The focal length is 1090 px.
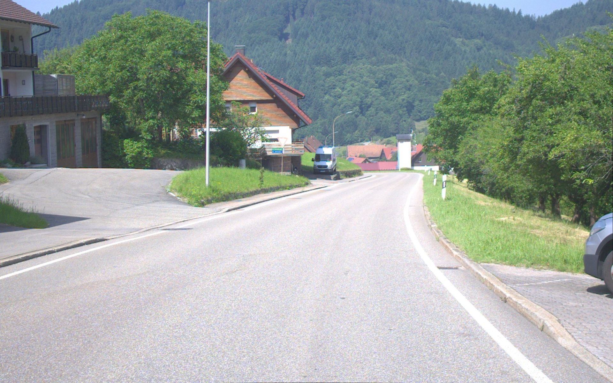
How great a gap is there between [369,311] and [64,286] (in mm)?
4527

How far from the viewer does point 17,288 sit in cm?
1407

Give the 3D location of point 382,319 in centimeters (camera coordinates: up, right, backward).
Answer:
(-135, 80, -1123)

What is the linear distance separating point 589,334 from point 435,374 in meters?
2.42

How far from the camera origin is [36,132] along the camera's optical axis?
61.4 metres

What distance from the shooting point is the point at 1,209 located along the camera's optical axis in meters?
27.9

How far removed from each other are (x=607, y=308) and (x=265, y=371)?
512 centimetres

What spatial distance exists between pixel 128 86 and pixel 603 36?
53.5 metres

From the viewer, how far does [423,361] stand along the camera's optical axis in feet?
29.2

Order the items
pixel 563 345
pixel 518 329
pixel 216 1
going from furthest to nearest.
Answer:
1. pixel 216 1
2. pixel 518 329
3. pixel 563 345

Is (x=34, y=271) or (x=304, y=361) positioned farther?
(x=34, y=271)

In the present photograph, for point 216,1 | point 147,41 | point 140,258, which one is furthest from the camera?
point 147,41

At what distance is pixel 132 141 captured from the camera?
7954cm

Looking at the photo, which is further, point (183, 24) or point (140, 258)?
point (183, 24)

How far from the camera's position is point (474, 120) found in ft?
259

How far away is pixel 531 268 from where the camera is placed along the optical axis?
52.7 feet

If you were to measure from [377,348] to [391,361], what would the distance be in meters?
0.63

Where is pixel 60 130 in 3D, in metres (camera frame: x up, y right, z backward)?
(3.58, -15.23, -68.34)

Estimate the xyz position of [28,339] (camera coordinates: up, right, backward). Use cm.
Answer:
(-135, -247, -978)

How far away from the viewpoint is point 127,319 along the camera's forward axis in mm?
11048

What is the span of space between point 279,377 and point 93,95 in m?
66.3

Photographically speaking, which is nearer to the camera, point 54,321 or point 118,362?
point 118,362

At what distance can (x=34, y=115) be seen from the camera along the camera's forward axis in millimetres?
63896
